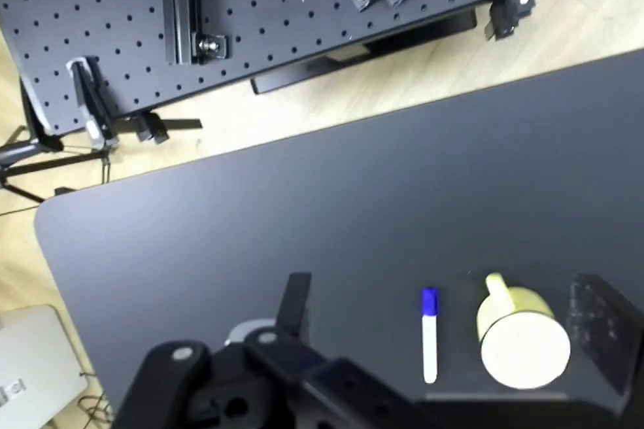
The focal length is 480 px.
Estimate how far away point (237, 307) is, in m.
0.655
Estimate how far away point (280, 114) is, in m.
1.387
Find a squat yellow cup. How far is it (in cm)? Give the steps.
Location: (522, 341)
Edges: (488, 295), (548, 382)
Span in the image = √((548 − 488)² + (382 − 295)²) = 106 px
True span ≈ 11.5 cm
Depth = focal length × true span / span in the image = 480 × 11.5 / 106 = 52.1 cm
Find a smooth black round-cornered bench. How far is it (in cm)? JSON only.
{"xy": [443, 200], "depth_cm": 57.3}
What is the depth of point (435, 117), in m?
0.548
